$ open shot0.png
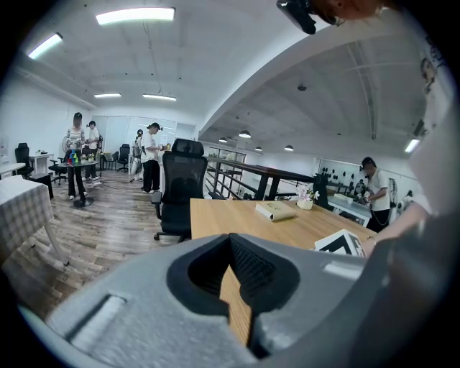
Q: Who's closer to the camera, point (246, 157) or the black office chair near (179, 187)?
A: The black office chair near (179, 187)
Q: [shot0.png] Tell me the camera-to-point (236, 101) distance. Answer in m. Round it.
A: 1.8 m
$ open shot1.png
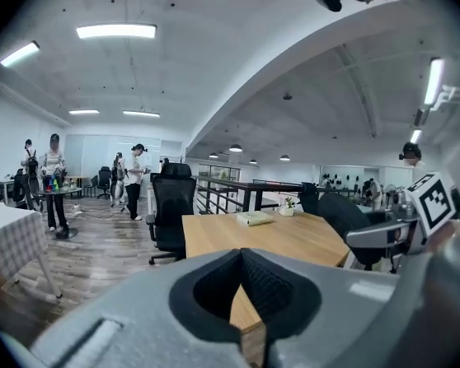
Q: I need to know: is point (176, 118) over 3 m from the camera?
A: Yes
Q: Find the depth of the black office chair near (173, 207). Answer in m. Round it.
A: 1.4 m
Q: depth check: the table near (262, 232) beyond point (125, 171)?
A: No
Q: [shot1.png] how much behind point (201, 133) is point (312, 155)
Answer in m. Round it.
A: 2.2 m
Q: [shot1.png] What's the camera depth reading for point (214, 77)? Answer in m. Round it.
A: 2.6 m
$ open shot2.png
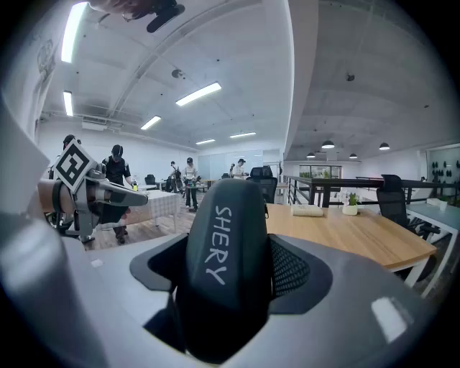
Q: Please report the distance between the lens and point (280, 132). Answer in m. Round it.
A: 5.1 m
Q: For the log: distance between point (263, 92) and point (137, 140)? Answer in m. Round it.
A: 5.5 m
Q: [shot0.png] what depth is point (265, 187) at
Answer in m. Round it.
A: 0.9 m
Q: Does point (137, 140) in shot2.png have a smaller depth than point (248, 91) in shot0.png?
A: No
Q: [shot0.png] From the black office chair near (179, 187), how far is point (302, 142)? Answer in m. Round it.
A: 6.7 m
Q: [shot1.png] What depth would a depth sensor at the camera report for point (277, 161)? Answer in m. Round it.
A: 6.7 m
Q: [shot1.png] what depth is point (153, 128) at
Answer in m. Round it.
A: 4.5 m
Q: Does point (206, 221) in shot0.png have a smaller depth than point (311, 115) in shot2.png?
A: Yes
